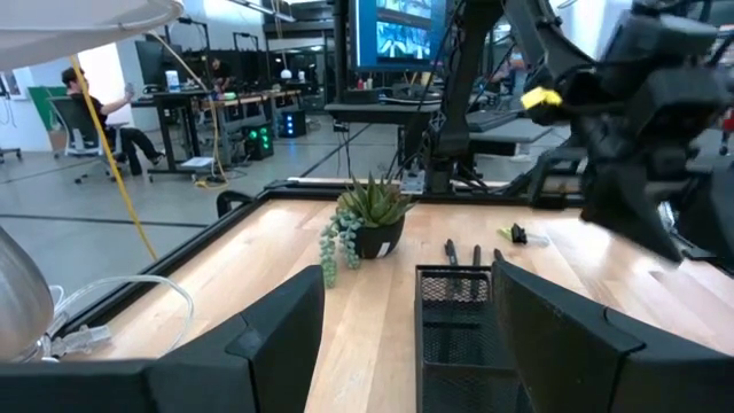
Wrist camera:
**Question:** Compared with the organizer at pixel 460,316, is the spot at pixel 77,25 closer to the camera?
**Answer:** yes

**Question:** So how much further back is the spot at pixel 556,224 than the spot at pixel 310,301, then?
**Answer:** about 21.5 inches

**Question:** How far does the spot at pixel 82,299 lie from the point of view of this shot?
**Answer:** about 16.2 inches

